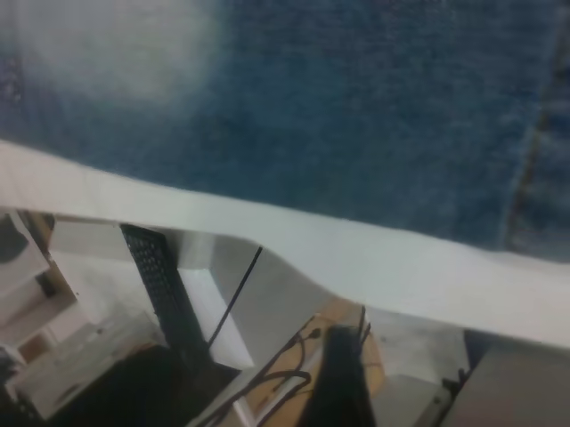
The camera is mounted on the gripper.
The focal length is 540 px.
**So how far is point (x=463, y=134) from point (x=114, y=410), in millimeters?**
1091

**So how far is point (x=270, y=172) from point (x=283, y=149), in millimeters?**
13

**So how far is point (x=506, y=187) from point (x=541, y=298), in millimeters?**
36

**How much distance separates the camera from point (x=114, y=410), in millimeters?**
1084

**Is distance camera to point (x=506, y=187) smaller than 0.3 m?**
yes

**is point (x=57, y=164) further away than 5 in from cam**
yes

